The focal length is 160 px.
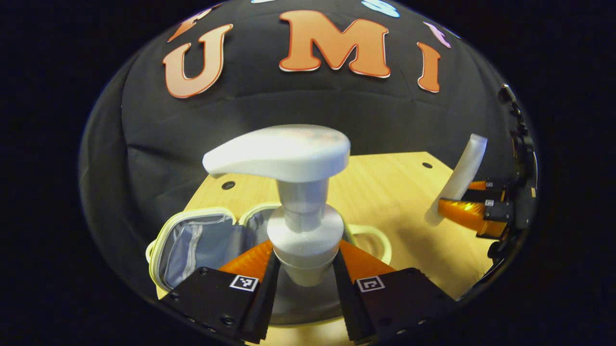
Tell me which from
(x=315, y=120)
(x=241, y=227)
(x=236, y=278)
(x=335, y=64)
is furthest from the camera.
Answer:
(x=315, y=120)

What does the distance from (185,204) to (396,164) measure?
3.628 feet

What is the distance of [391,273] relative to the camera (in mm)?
63

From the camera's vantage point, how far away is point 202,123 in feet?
1.486

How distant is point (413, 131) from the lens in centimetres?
59.0

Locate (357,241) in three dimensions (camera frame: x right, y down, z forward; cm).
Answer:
(10.8, 16.4, 29.5)

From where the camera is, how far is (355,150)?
2.222 ft

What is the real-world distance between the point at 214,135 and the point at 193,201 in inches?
11.76

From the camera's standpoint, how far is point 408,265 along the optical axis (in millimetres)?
227

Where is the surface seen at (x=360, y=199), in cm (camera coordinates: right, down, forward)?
(16.4, 8.6, 45.0)

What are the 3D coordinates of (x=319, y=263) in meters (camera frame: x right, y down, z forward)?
(0.008, 0.072, 0.093)

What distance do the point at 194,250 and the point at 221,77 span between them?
0.571 meters

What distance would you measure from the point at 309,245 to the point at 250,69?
524 millimetres

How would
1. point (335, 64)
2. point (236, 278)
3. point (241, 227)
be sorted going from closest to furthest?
point (236, 278) → point (241, 227) → point (335, 64)

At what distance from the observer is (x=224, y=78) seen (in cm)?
34.7

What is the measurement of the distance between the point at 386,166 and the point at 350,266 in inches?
24.22

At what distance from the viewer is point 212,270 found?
62mm

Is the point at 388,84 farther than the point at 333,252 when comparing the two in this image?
Yes

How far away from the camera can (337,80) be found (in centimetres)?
42.4

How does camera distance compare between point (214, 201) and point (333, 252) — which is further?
point (214, 201)

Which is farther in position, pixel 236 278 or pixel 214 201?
pixel 214 201

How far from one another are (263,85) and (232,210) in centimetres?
45.8

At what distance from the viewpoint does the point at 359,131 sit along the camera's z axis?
601mm
